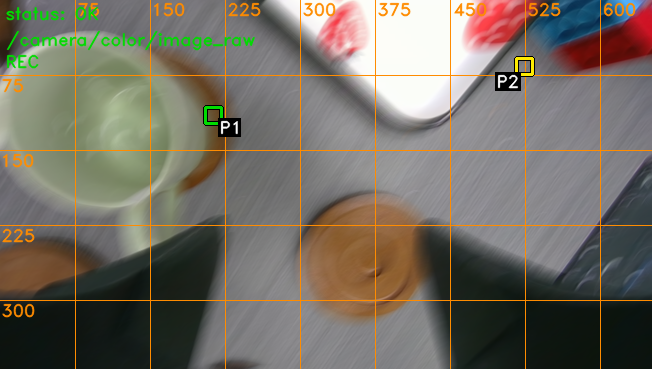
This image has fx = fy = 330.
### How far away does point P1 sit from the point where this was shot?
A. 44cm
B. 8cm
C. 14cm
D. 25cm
D

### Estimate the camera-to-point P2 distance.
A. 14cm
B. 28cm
B

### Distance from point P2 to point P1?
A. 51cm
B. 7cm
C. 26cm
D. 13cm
C

